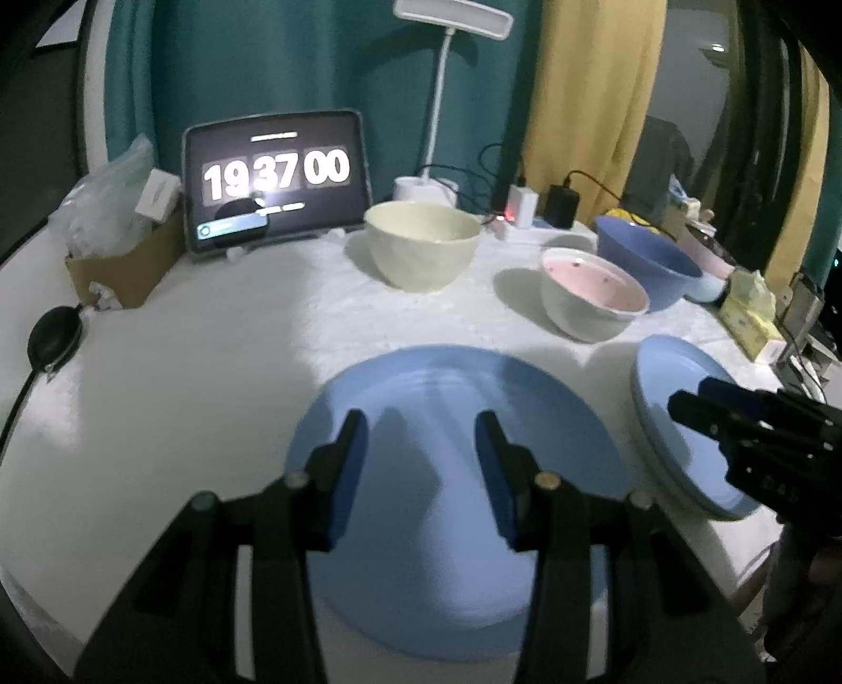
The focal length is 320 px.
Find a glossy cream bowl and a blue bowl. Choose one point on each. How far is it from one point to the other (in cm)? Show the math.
Glossy cream bowl: at (422, 245), depth ≈ 26.6 cm
Blue bowl: at (659, 274), depth ≈ 27.5 cm
Difference in the image plane ≈ 25.9 cm
Depth difference = 27.5 − 26.6 = 0.9 cm
Straight-line distance = √(difference in the image plane² + depth difference²) = √(25.9² + 0.9²) = 25.9 cm
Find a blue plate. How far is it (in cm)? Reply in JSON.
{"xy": [422, 573], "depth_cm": 12.6}
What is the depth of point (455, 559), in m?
0.134
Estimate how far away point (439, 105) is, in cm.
34.4
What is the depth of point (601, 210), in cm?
50.2
